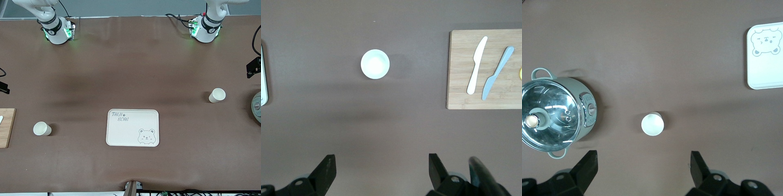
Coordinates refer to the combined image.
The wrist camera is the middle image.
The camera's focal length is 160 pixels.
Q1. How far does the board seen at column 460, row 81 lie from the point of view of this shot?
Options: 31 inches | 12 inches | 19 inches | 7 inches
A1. 19 inches

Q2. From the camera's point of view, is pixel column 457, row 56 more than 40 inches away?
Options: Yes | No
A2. No

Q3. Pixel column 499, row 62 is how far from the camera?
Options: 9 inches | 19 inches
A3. 19 inches

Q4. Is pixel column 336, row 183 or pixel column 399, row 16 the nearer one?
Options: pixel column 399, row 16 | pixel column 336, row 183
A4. pixel column 399, row 16

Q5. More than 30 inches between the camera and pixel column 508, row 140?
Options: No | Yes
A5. No

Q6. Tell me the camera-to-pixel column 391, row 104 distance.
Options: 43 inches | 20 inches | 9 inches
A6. 20 inches

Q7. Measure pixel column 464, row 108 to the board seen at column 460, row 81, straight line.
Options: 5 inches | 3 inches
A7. 3 inches

